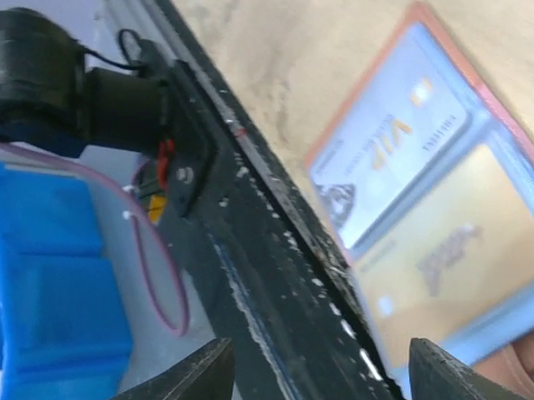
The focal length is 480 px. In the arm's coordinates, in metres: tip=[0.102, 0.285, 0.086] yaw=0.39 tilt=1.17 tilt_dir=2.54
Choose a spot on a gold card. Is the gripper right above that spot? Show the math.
Gold card: at (464, 250)
Where the gripper would land: (466, 340)
Offset right in the image ≈ 0.008 m
Offset up in the image ≈ 0.035 m
Image right, in the arm's axes = (cos(yaw), sin(yaw)) = (cos(0.39), sin(0.39)) = (0.925, 0.380)
Image up, in the arm's axes = (-sin(yaw), cos(yaw)) = (-0.380, 0.925)
Move = offset right × image right + offset up × image up = 0.008 × (0.925, 0.380) + 0.035 × (-0.380, 0.925) = (-0.006, 0.035) m
New position = tip + move = (0.102, 0.285) + (-0.006, 0.035) = (0.096, 0.320) m
Distance to move = √((-0.006)² + 0.035²) = 0.036 m
Lined up (within 0.02 m)? 0.036 ≥ 0.02, so no
